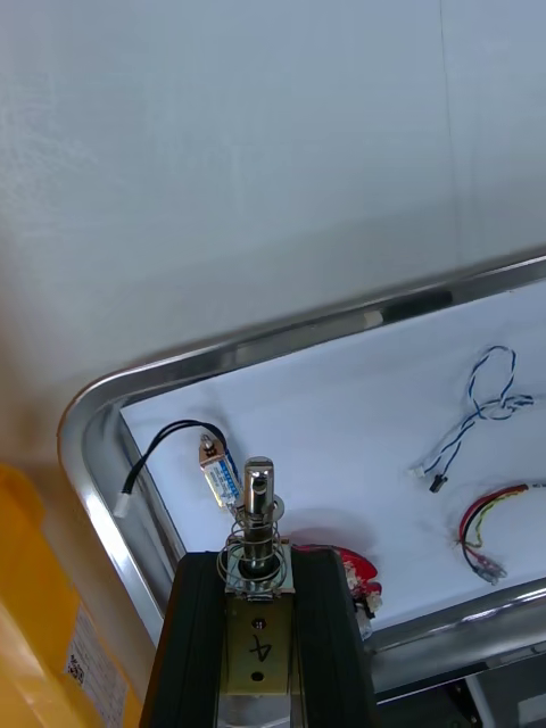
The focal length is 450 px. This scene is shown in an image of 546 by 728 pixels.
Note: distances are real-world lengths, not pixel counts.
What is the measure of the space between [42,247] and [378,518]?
22.5cm

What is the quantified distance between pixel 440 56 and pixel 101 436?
8.59 inches

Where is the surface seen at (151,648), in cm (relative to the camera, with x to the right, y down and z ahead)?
(-6.9, 18.5, 27.6)

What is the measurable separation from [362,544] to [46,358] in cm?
20.3

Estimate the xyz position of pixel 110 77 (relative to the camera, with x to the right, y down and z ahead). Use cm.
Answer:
(-5.8, -10.6, 17.0)

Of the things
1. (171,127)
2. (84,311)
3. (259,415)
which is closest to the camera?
(171,127)

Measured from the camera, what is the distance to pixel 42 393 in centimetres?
21.0

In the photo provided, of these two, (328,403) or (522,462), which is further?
(522,462)

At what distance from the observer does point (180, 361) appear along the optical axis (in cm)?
18.1

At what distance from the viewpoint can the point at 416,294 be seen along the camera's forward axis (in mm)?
187

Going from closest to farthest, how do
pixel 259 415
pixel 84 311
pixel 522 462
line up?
pixel 84 311 < pixel 259 415 < pixel 522 462

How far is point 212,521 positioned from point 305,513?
52 mm

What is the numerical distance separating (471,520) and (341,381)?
0.129 m

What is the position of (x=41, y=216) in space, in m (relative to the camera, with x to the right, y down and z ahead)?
(-0.092, -0.056, 0.184)

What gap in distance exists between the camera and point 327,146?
189 mm

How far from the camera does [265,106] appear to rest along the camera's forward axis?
0.593 feet

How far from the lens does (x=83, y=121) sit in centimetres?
17.4

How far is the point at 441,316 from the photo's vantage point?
221 millimetres

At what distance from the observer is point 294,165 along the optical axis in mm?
190

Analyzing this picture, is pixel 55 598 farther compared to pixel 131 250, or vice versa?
pixel 55 598

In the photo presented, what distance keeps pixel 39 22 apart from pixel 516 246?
0.224 meters

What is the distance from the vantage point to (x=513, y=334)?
0.229m

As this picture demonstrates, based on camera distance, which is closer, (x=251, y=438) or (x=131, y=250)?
(x=131, y=250)
